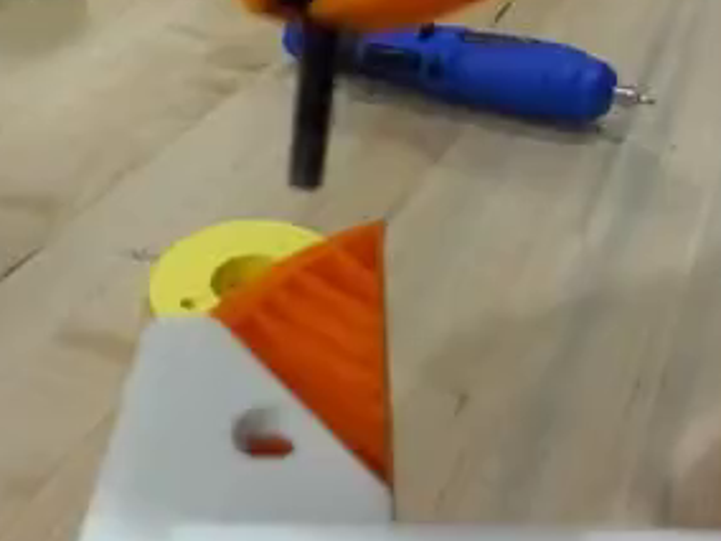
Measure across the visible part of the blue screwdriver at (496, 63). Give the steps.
True size ≈ 4.2 cm
Endpoints: (490, 107), (501, 37)
Apparent size = √((501 - 490)² + (107 - 37)²) = 71 px
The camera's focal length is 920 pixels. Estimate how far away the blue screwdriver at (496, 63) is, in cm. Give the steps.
Depth = focal length × true size / apparent size = 920 × 4.2 / 71 = 54.4 cm
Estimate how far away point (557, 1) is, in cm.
71.7
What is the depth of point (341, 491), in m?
0.12
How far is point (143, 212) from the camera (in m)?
0.47
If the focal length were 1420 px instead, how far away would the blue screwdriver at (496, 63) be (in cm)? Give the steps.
Depth = focal length × true size / apparent size = 1420 × 4.2 / 71 = 84.0 cm
